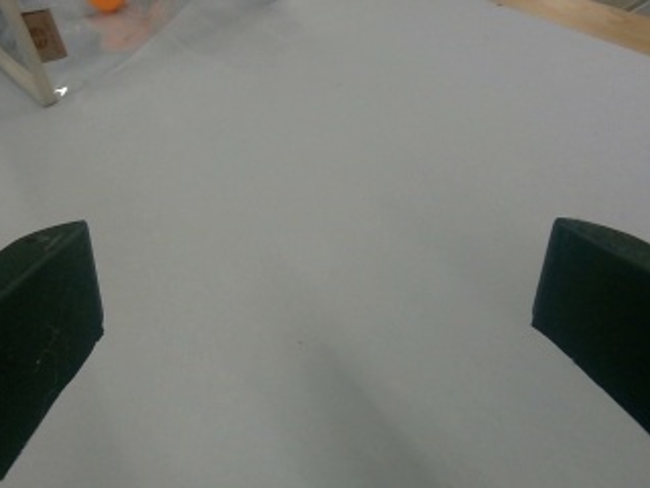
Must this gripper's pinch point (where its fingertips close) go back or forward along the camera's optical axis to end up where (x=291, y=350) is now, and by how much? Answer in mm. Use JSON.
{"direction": "forward", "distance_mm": 66}

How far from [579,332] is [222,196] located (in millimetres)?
187

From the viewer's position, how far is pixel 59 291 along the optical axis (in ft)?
0.225

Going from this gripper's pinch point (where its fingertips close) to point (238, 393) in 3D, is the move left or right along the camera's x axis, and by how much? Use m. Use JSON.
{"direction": "left", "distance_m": 0.032}

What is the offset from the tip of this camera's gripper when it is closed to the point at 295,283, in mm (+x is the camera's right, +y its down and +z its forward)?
(-12, 11, 87)

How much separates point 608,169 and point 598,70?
0.101 meters

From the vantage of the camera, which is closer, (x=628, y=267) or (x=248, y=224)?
(x=628, y=267)

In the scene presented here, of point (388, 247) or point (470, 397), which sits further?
point (388, 247)

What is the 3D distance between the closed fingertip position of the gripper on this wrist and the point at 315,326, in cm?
7.9

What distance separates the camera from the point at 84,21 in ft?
1.242

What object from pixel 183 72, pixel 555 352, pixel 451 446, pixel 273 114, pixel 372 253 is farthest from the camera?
pixel 183 72

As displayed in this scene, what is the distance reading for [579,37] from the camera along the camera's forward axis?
330 mm

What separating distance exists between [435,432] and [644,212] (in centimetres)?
15.3

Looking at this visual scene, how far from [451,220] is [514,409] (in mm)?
91

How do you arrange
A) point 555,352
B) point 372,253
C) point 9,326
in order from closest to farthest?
point 9,326 < point 555,352 < point 372,253

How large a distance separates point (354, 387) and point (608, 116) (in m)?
0.224

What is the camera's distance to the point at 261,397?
167 millimetres

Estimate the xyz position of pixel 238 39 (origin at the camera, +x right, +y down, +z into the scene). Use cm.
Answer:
(-6.9, -16.3, 34.5)

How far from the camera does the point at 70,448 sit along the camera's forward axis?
15.4 cm

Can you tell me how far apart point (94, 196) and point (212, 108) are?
0.319 feet

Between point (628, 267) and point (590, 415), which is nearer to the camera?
point (628, 267)

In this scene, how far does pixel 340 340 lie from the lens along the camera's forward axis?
0.182 m

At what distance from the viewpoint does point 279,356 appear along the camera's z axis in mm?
177

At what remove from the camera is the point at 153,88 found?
0.304 meters

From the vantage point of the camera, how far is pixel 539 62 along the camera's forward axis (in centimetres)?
31.1

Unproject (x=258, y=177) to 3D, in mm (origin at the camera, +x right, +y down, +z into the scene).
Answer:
(-37, -37, 244)

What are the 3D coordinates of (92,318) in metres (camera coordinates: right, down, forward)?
(-0.043, 0.014, 0.078)
